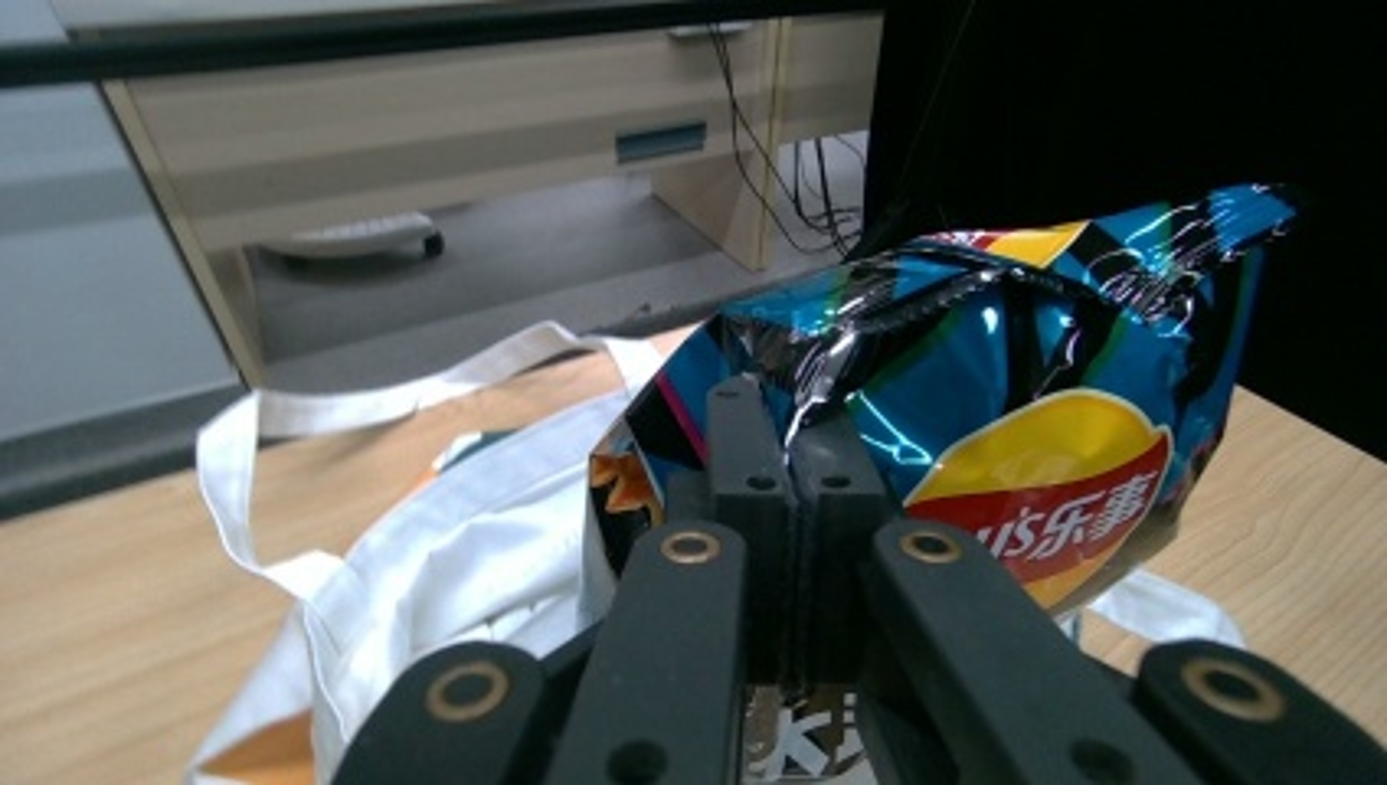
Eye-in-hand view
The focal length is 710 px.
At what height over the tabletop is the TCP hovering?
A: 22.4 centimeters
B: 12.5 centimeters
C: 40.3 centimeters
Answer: A
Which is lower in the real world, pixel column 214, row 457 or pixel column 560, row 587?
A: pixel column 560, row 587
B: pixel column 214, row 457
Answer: A
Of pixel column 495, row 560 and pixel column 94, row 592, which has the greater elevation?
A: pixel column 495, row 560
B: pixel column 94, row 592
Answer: A
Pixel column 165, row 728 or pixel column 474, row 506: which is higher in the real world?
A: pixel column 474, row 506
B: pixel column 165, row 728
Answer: A
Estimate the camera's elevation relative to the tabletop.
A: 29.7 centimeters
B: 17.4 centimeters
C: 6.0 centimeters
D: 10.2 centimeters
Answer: A
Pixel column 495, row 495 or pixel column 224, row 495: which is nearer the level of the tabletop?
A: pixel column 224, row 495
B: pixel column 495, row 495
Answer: B
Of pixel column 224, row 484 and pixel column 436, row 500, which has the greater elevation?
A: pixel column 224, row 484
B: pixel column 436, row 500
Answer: A
